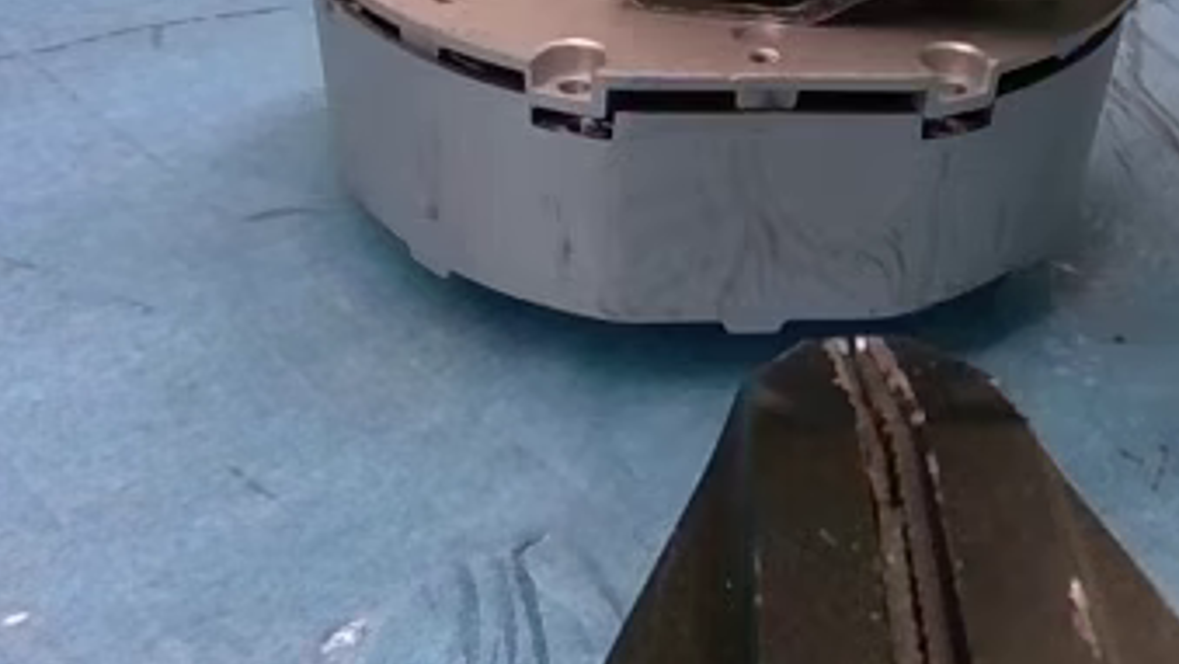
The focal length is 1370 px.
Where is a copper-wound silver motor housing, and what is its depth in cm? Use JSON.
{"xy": [579, 147], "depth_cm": 12.7}
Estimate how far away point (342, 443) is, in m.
0.133
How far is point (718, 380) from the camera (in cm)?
14.4
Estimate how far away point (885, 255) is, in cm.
13.6
